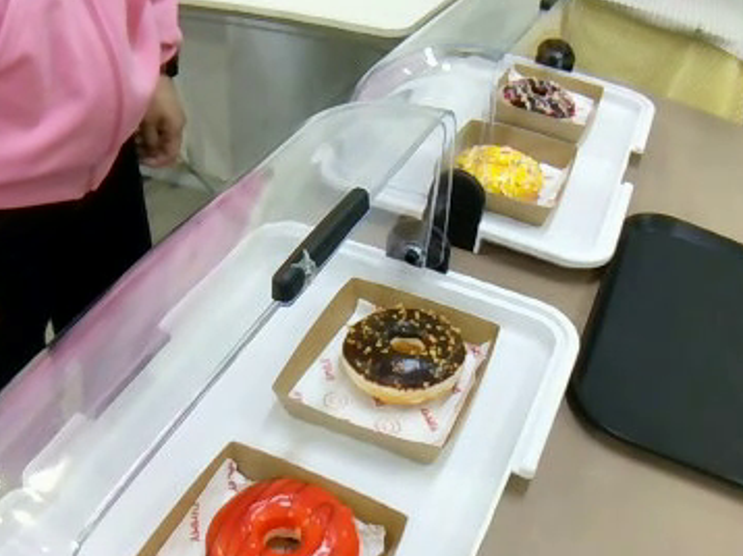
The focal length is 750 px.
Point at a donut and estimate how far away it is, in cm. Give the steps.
Position in the image: (281, 542)
Endpoints: (206, 549), (358, 549)
Size in pixels = 358 - 206 = 152 px
True size ≈ 9.1 cm
Distance from the camera = focal length · true size / size in pixels = 750 · 9.1 / 152 = 44.9 cm
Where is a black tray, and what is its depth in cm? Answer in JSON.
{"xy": [714, 366], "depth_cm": 61.6}
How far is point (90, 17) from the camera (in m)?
0.659
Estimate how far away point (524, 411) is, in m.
0.563
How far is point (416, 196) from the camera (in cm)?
71.5
